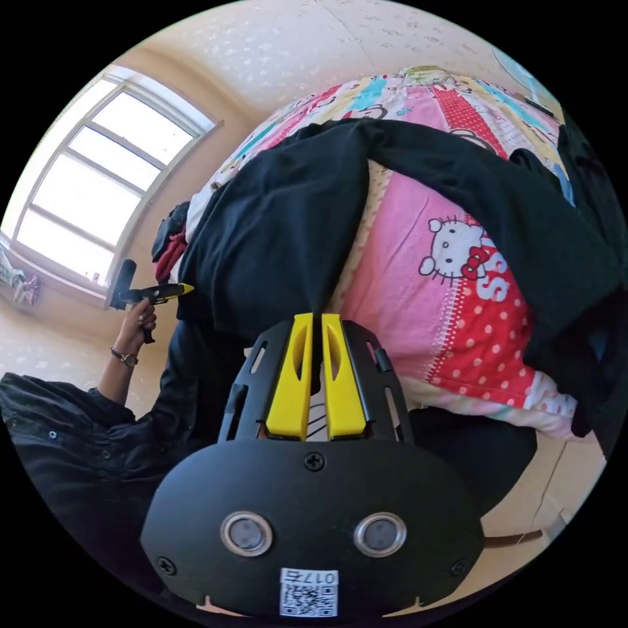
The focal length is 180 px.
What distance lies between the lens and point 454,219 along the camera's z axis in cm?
15.3

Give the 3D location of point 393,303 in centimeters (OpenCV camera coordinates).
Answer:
(8.3, -1.6, 17.4)

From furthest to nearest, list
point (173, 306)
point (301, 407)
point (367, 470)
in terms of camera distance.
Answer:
point (173, 306) > point (301, 407) > point (367, 470)

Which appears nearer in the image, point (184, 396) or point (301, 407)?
point (301, 407)

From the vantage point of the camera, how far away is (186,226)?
1.873 feet

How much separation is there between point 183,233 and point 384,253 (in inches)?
29.04

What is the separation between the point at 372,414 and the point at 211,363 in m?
0.419

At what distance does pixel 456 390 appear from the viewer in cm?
13.4

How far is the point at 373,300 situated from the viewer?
0.186 meters

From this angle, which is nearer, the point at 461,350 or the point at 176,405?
the point at 461,350

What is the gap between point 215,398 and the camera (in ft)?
1.180

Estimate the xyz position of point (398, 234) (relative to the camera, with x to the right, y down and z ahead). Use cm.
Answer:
(10.0, -9.7, 18.5)

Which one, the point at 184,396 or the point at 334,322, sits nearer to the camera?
the point at 334,322

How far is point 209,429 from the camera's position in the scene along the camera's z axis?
1.047 feet

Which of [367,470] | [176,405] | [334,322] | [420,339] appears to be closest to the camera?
[367,470]

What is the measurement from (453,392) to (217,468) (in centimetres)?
19.4

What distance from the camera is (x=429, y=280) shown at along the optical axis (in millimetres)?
157

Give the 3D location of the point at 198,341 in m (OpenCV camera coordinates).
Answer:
(-0.276, 0.055, 0.399)

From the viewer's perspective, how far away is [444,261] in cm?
15.1

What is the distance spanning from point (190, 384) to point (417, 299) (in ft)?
1.499

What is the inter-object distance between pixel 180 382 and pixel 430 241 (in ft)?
1.738

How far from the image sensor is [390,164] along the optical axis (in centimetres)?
21.4

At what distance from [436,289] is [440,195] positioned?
139 mm
